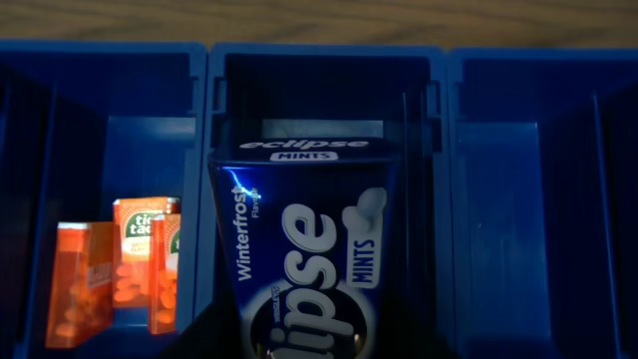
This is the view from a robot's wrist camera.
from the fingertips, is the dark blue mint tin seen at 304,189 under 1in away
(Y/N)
N.
